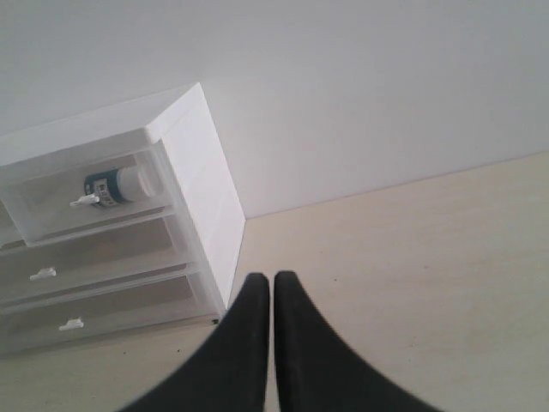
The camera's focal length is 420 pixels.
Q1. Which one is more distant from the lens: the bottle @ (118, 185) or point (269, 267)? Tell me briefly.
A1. Point (269, 267).

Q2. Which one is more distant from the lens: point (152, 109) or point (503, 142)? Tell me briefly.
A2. Point (503, 142).

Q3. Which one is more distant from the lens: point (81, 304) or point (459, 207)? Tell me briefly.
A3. Point (459, 207).

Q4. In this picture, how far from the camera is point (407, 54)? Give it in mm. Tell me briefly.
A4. Roughly 581 mm from the viewpoint.

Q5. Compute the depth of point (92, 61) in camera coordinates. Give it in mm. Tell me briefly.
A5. Around 599 mm.

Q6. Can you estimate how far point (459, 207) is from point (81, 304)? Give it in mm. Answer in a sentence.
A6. The distance is about 493 mm.

